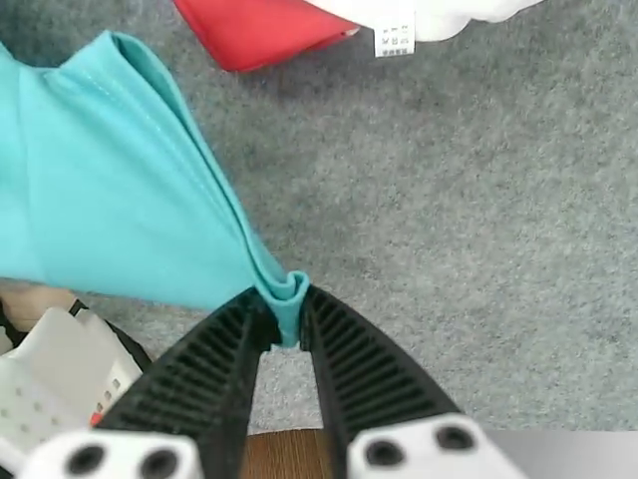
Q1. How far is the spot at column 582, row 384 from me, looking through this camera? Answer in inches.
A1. Maybe 11.6 in.

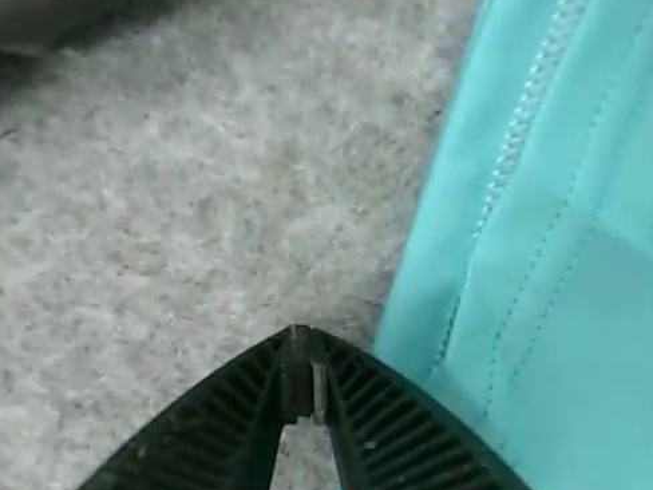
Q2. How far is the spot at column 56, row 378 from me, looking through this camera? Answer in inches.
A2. Maybe 4.9 in.

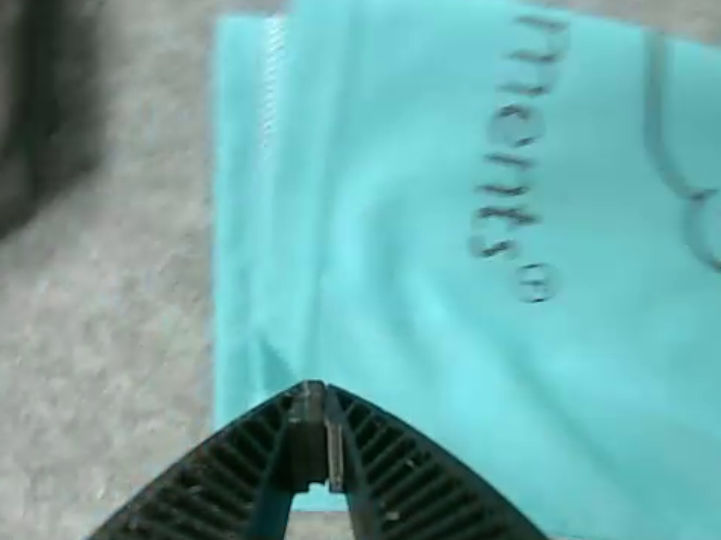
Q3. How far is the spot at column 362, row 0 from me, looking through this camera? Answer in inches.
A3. Maybe 7.5 in.

